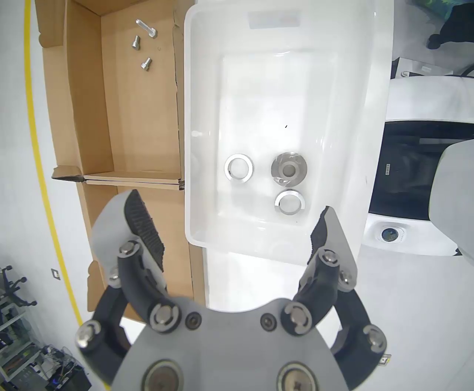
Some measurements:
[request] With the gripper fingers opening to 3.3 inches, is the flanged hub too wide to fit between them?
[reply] no
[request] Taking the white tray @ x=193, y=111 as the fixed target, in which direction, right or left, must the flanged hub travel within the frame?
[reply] left
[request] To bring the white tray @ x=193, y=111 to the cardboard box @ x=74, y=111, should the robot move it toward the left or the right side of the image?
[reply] left
